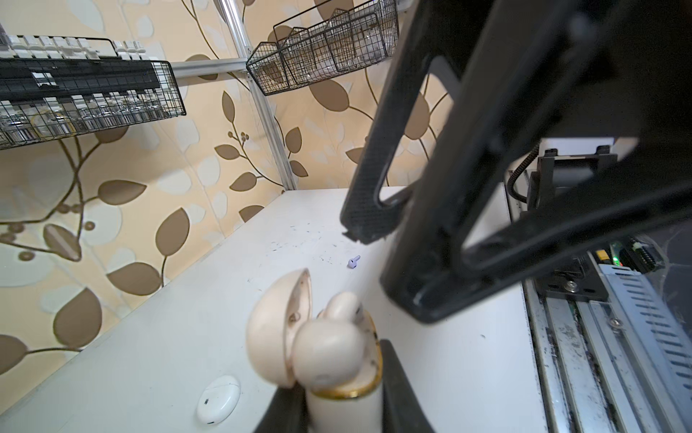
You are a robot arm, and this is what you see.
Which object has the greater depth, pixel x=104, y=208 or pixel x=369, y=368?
Pixel x=104, y=208.
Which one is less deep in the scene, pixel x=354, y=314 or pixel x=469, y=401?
Looks like pixel x=354, y=314.
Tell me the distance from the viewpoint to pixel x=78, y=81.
35.1 centimetres from the camera.
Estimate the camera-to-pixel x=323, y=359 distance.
Roughly 6.4 centimetres from the viewpoint.
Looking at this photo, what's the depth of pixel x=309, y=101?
79.1 centimetres or so.
